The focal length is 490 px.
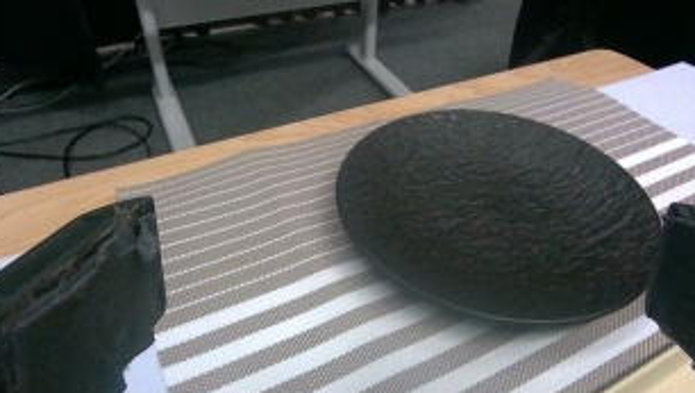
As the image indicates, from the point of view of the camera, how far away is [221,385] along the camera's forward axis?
9.60 inches

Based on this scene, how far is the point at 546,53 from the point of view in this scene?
1.394 meters

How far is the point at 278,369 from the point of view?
0.823 feet

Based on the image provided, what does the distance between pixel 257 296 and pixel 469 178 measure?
173mm

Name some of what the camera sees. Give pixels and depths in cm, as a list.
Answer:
- striped placemat (287, 303): 28.2 cm

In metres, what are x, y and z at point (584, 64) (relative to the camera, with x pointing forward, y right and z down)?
(0.575, 0.281, -0.156)

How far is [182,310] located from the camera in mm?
277

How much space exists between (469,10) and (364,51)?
0.850 m

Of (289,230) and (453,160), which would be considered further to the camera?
(453,160)

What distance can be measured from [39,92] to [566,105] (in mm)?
1819

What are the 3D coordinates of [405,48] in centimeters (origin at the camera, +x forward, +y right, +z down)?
(203.8, 24.0, -61.0)

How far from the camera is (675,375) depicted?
0.807ft

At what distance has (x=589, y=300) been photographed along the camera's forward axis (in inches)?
10.36

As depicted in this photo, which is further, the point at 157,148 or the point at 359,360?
the point at 157,148

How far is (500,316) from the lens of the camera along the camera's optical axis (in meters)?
0.248

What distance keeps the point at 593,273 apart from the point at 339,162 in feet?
0.646

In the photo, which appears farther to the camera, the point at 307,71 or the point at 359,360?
the point at 307,71

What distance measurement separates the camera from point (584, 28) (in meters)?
1.259
